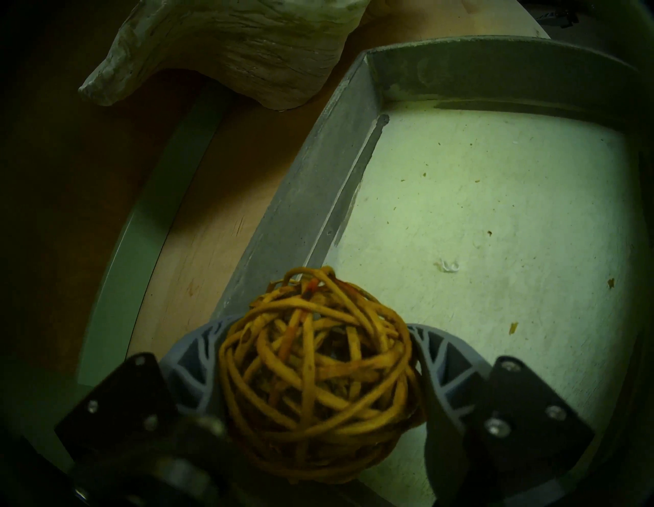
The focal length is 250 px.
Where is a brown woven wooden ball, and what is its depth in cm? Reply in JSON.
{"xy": [321, 384], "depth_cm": 7.2}
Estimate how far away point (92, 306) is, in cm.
24.6
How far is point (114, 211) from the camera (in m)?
0.271
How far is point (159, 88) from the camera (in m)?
0.301
